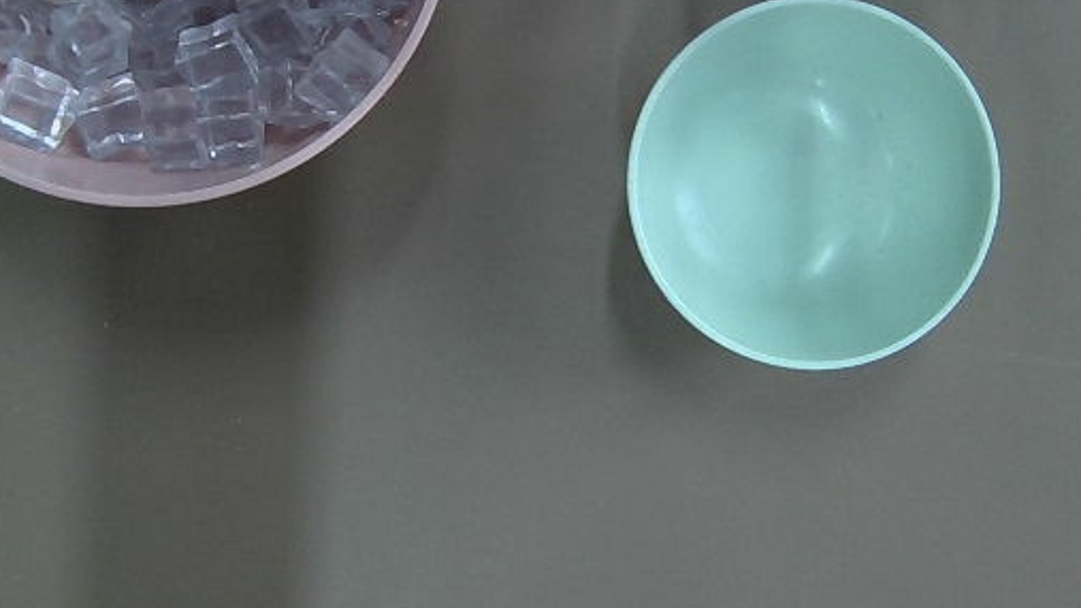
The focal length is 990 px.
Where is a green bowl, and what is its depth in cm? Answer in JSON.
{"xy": [813, 171], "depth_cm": 40.5}
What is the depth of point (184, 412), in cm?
40.3
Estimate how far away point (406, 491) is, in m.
0.406
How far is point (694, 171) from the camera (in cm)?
40.2
